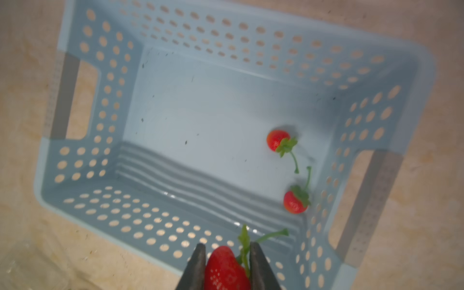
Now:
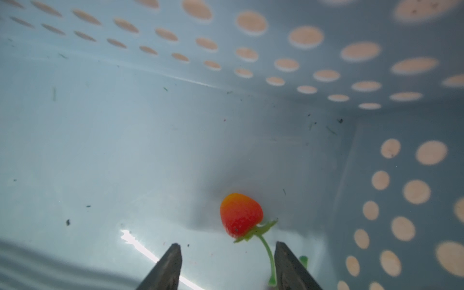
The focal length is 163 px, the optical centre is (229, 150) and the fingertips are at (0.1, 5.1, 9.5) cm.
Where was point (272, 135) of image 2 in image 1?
[298, 102]
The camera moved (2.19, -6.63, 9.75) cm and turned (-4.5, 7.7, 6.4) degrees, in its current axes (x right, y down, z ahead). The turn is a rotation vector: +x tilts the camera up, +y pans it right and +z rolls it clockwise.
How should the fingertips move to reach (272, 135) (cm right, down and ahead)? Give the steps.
Match in image 1: (298, 102)
Lens distortion: small, but non-square pixels can throw off triangulation
Estimated depth: about 9.7 cm
Right of the camera = (x - centre x) * depth / focal length = (272 - 229) * 9.7 / 163 = 2.6 cm
Down from the camera = (y - centre y) * depth / focal length = (135 - 150) * 9.7 / 163 = -0.9 cm
Offset = (right, down, depth) - fingertips = (2.6, -0.9, 9.7) - (0.1, 5.1, 9.5) = (2.5, -6.0, 0.2) cm
Between the fingers? no
